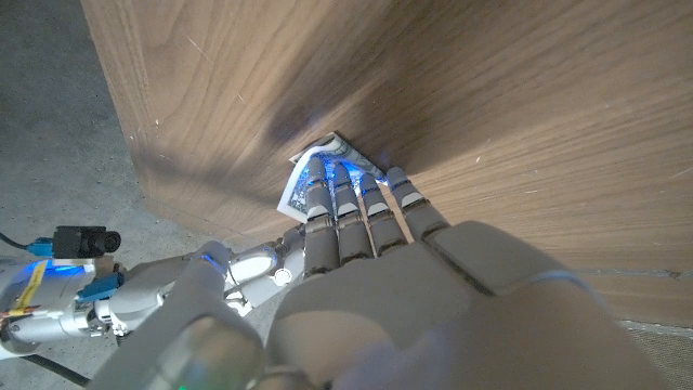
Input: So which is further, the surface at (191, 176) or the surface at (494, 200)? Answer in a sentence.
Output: That's the surface at (191, 176).
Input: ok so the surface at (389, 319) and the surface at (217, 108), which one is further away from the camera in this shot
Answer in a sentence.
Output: The surface at (217, 108) is farther.
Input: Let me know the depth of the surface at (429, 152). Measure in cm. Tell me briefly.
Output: Roughly 18.8 centimeters.
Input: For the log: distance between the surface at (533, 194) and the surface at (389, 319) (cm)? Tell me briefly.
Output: Straight line: 21.2 centimeters.
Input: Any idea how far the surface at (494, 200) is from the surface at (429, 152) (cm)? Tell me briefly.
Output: Just about 9.3 centimeters.
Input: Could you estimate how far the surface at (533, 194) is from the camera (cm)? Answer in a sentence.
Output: I'd estimate 20.4 centimeters.
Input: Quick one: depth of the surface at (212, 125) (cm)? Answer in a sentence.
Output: The camera is 23.2 centimeters from the surface at (212, 125).
